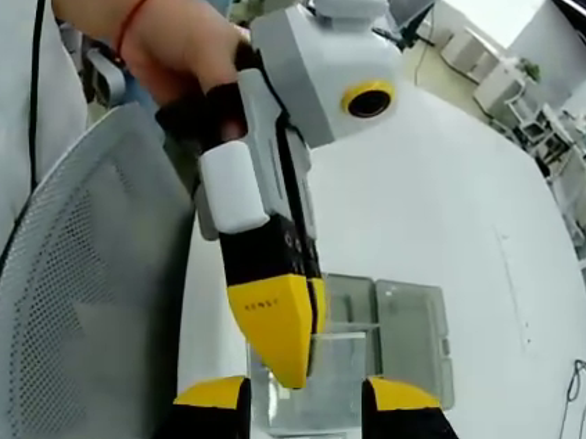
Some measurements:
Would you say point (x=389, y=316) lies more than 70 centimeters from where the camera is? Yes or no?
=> no
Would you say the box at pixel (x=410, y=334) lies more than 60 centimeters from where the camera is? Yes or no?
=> no
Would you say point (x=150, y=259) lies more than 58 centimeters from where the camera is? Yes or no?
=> no
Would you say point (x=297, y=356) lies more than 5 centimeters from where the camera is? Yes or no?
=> yes
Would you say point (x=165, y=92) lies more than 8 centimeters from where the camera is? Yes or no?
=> yes
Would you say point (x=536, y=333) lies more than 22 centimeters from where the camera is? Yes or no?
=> yes
